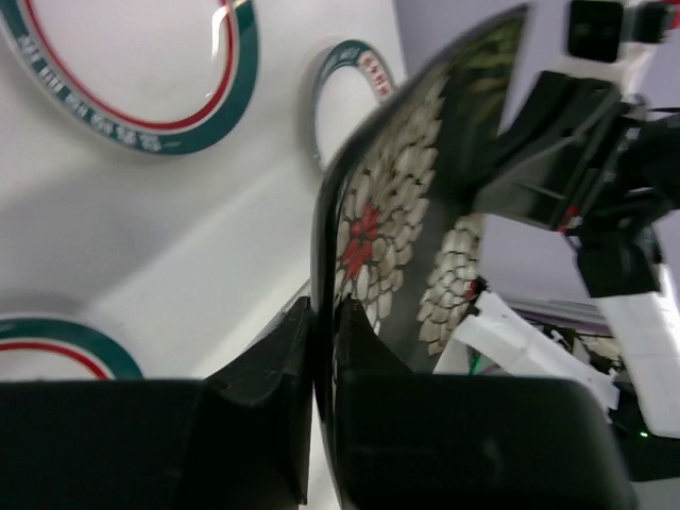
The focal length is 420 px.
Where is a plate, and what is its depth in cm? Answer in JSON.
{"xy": [162, 84], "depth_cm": 32.5}
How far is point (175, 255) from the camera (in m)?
0.357
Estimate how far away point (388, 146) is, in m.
0.158
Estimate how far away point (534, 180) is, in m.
0.282
